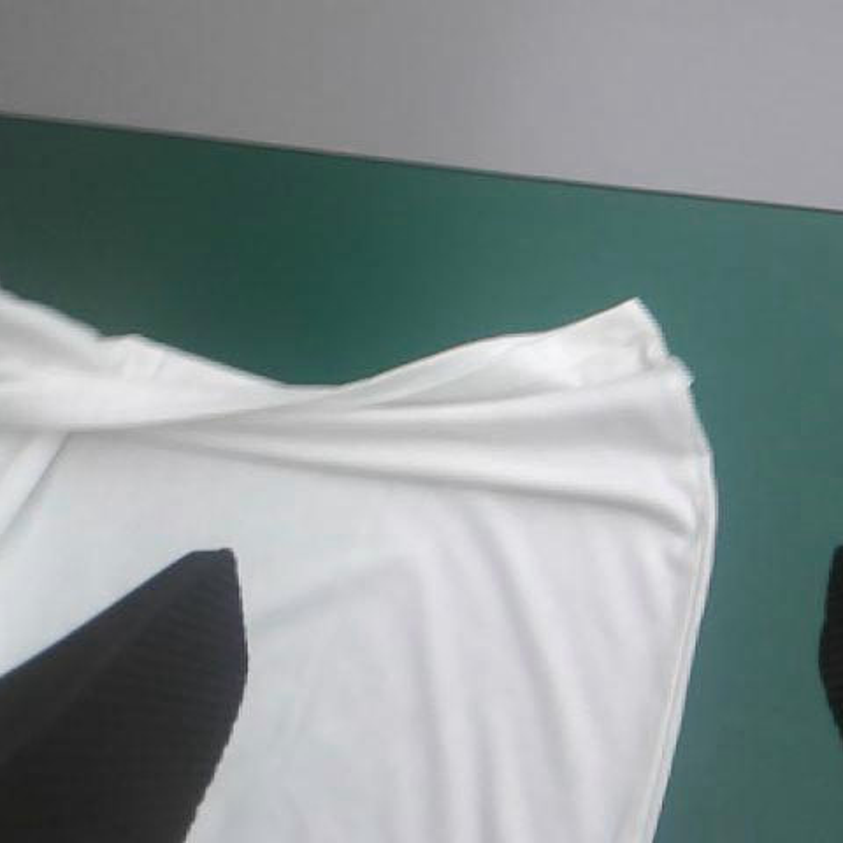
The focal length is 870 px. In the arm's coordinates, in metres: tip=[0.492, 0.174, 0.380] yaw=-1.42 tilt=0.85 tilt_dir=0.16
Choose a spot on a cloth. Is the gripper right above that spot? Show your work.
Cloth: pixel (471, 531)
Where the gripper would land: (518, 767)
Error right in the picture ≈ -0.025 m
Error up in the picture ≈ 0.104 m
Picture right, in the arm's axes = (cos(yaw), sin(yaw)) = (cos(-1.42), sin(-1.42)) = (0.150, -0.989)
Picture up, in the arm's axes = (-sin(yaw), cos(yaw)) = (0.989, 0.150)
Move = error right × picture right + error up × picture up = -0.025 × (0.150, -0.989) + 0.104 × (0.989, 0.150) = (0.099, 0.040) m
Goal = tip + move = (0.492, 0.174) + (0.099, 0.040) = (0.591, 0.214) m
Length of the move = √(0.099² + 0.040²) = 0.107 m
Lined up (within 0.02 m)? 0.107 ≥ 0.02, so no
